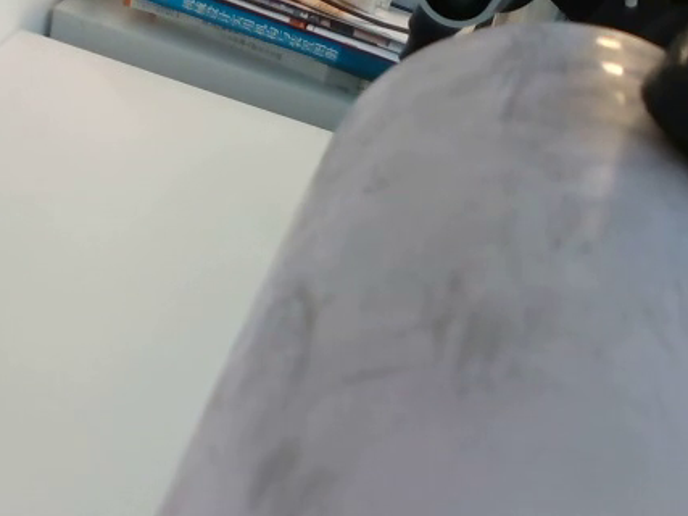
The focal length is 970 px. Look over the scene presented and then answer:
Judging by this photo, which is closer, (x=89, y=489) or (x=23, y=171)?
(x=89, y=489)

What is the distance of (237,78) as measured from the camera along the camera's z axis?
910 millimetres

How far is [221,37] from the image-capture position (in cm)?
91.2

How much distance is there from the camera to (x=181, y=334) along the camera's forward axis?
2.021ft

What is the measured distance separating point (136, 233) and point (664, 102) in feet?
2.017

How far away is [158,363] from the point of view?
58.8 centimetres

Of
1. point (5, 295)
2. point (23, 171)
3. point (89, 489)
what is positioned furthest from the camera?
point (23, 171)

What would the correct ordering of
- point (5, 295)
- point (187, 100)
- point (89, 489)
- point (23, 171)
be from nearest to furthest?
point (89, 489)
point (5, 295)
point (23, 171)
point (187, 100)

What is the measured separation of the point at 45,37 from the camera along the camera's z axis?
0.909 meters

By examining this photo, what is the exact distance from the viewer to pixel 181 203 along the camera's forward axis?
2.435 ft

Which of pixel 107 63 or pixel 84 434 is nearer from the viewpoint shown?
pixel 84 434

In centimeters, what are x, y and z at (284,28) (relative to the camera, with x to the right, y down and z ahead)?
(-5.4, -21.1, 89.4)

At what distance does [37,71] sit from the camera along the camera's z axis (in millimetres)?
851

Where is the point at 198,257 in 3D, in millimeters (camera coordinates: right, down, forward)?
(-102, -1, 691)

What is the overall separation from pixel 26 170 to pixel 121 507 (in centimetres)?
31.6

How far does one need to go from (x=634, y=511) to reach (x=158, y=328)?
1.839ft

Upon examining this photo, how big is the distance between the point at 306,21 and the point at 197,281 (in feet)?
1.076

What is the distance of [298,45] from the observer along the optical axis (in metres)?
0.899

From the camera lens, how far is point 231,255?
70.5 centimetres

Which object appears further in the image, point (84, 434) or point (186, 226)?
point (186, 226)

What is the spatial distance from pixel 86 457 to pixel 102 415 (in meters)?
0.033

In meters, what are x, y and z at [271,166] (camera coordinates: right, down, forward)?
(-0.062, -0.078, 0.834)

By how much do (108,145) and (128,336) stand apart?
0.233 metres
